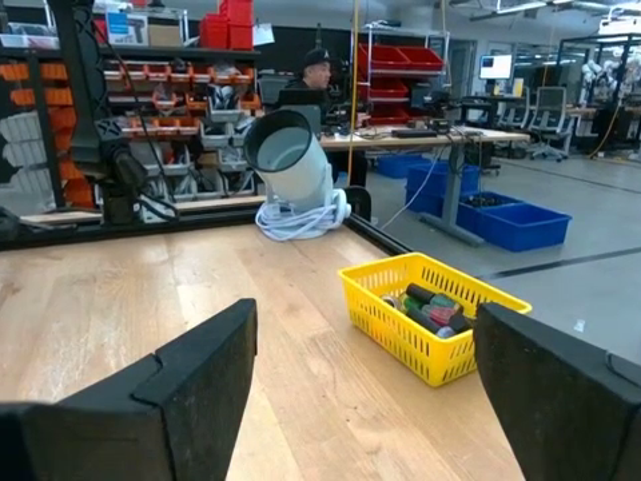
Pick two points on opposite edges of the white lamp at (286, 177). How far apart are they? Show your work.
Real size ≈ 20.1 cm
Opposite edges: (260, 119), (314, 237)
Size in pixels = sqrt((314 - 260)^2 + (237 - 119)^2) = 130 px
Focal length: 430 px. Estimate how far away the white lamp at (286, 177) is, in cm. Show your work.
Depth = focal length * real size / size in pixels = 430 * 20.1 / 130 = 66.5 cm
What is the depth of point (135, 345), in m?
0.412
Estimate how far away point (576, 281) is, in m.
2.396
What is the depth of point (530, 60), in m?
4.961
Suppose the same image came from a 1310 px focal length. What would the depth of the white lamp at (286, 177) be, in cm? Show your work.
Depth = focal length * real size / size in pixels = 1310 * 20.1 / 130 = 202.5 cm
